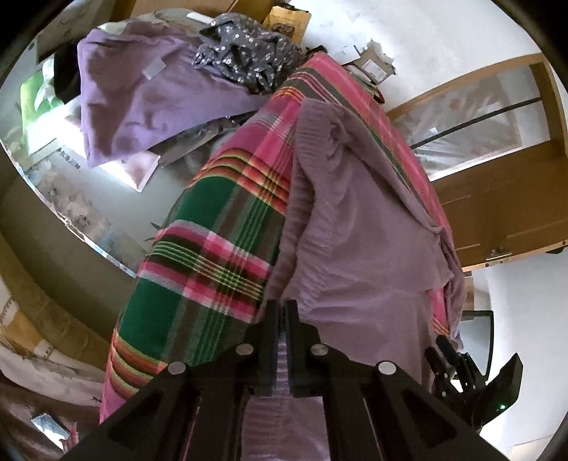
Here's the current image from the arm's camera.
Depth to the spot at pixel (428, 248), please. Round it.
It's about 31 centimeters away.
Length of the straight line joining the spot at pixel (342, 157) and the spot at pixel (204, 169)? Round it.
approx 13 centimeters
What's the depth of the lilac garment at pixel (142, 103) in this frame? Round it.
Depth: 17 centimeters.
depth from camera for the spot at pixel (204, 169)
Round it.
Roughly 15 centimeters from the viewpoint.
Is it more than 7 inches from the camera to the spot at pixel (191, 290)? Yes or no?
No.
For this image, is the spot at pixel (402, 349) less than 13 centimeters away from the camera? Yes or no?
No.
